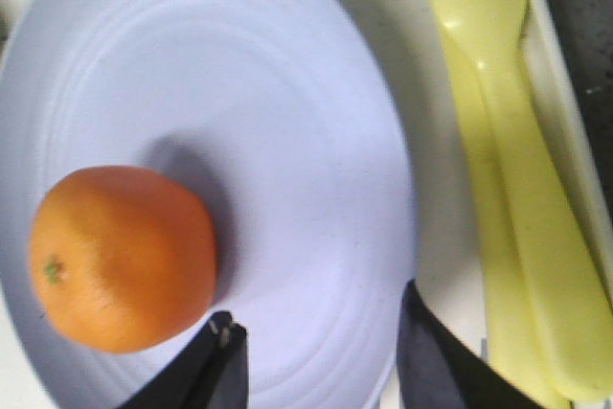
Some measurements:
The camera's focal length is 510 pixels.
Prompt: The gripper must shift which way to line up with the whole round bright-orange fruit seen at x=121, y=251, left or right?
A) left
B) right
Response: A

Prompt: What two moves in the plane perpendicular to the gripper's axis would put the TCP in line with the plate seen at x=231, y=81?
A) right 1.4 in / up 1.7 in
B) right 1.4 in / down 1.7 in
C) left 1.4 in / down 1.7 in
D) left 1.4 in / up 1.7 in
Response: D

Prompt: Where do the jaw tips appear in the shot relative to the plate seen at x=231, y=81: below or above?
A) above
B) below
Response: B

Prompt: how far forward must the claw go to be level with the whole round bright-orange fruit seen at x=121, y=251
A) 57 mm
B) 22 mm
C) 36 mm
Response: A

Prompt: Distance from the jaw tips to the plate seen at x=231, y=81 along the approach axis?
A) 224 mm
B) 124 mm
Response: B

